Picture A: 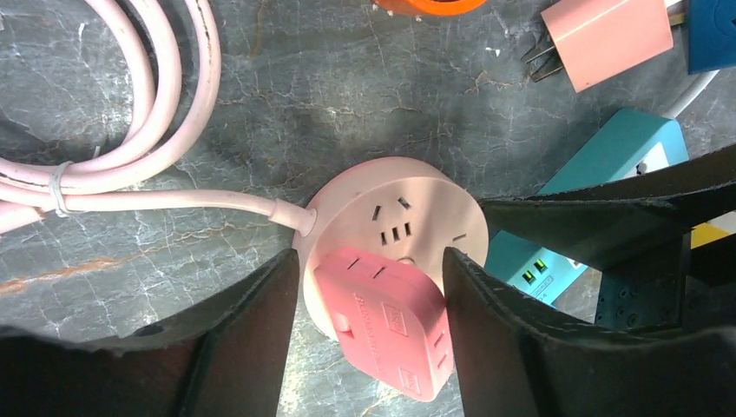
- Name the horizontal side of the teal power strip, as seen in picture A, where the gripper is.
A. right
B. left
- B
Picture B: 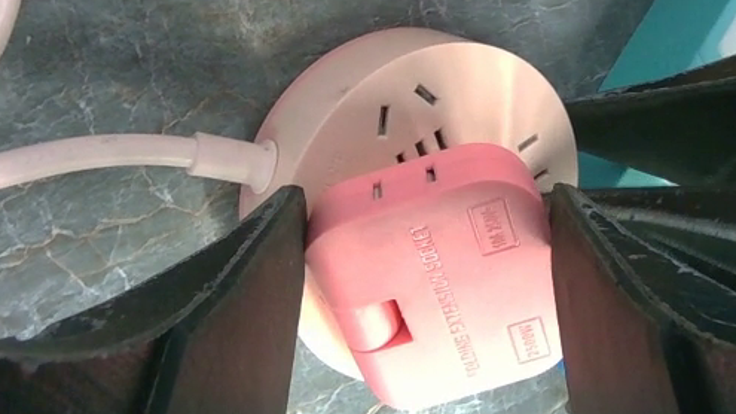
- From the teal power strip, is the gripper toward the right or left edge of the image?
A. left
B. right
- A
